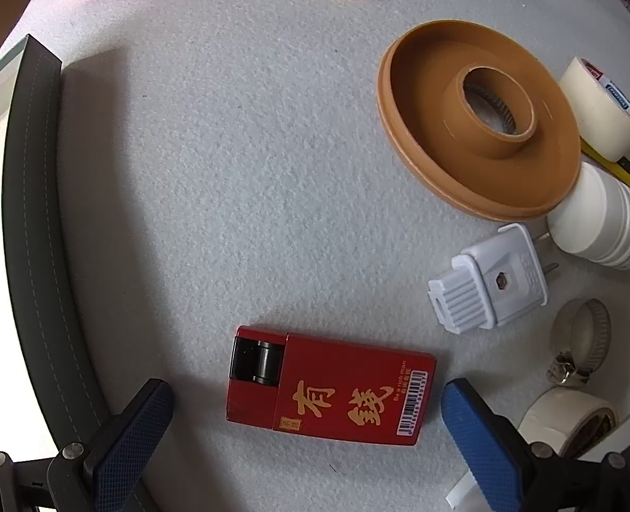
(1) Find the depth of pixel (256, 383). [cm] Just the number.
Solution: 9.6
(2) Is there a brown spool disc in view?
Solution: Yes.
(3) Report the point-to-point distance between pixel (425, 422) and pixel (124, 350). [cm] Just the number.
Solution: 12.0
(4) At which pixel can you see a red lighter, and how far away, in cm?
Solution: (330, 386), 9.6 cm
(5) So how far away from us is the dark-rimmed tray in this picture (cm)? Just the number.
Solution: 8.9
(6) Find a white plug and give the pixel.
Solution: (491, 282)
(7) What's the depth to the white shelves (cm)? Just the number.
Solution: Not in the image.
